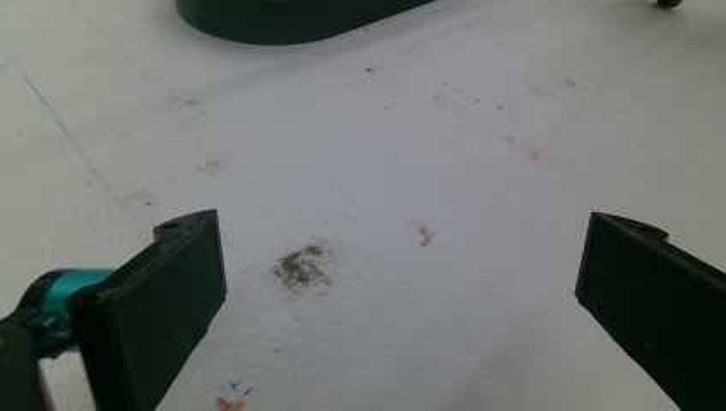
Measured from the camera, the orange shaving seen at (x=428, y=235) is 0.17 metres away.
